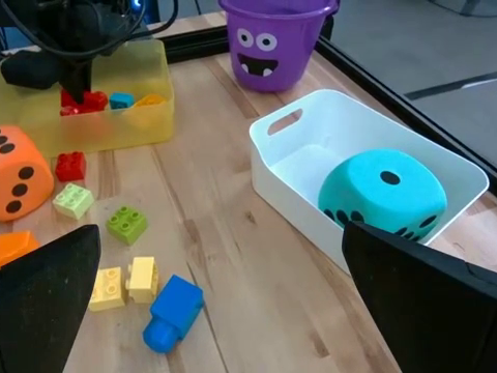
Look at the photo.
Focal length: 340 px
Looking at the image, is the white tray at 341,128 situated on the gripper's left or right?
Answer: right
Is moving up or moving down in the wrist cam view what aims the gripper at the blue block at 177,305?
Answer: down
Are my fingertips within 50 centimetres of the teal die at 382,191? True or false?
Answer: true
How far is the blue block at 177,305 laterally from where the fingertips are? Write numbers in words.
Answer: three centimetres left
